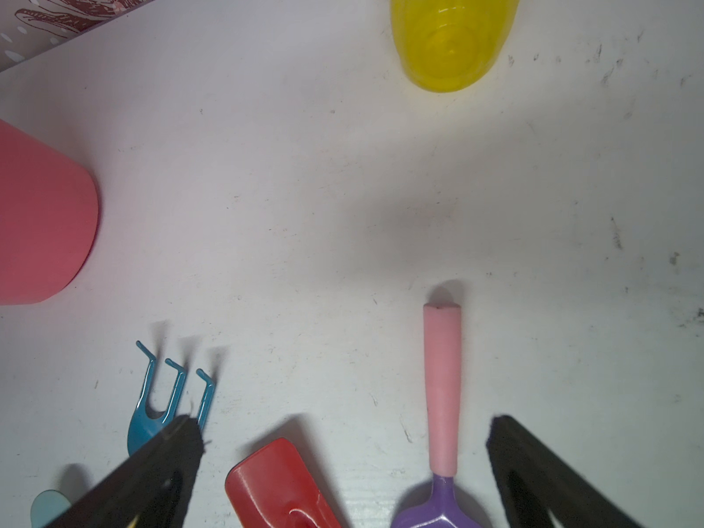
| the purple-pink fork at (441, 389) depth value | 0.196 m |
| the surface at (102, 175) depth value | 0.328 m |
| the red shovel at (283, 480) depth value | 0.217 m |
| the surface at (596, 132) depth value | 0.219 m |
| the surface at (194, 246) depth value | 0.283 m |
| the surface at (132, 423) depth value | 0.261 m |
